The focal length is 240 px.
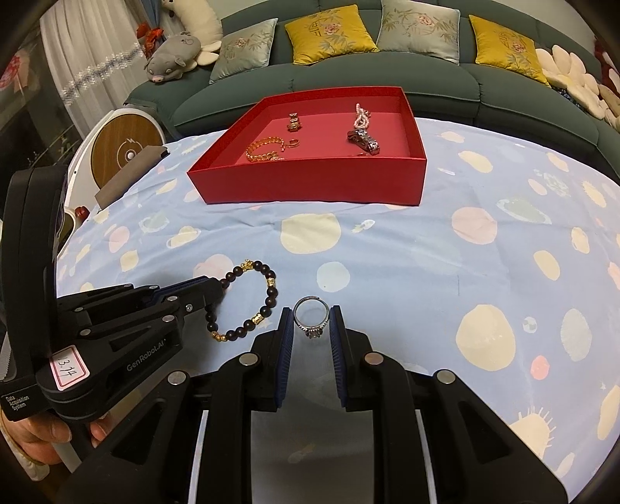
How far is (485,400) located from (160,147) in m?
0.678

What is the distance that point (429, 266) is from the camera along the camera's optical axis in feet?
0.529

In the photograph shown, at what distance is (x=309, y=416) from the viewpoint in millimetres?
117

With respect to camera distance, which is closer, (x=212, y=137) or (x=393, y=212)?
(x=393, y=212)

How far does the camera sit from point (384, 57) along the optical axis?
70.7cm

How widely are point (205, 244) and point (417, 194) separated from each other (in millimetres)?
205

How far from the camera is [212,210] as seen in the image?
0.257 metres

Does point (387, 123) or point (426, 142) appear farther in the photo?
point (387, 123)

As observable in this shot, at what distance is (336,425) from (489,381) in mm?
100

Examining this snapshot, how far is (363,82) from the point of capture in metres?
0.663

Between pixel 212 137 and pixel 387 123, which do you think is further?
pixel 212 137

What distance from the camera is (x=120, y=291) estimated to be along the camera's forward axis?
13.4 cm

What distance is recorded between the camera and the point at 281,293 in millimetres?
175

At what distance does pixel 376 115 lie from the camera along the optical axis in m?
0.330

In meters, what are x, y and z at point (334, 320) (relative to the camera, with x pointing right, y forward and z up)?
(0.012, 0.110, -0.033)

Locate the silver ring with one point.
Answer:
(311, 316)

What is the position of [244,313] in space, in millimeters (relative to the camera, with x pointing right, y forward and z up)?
(-49, 170, -46)

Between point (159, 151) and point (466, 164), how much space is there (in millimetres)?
593
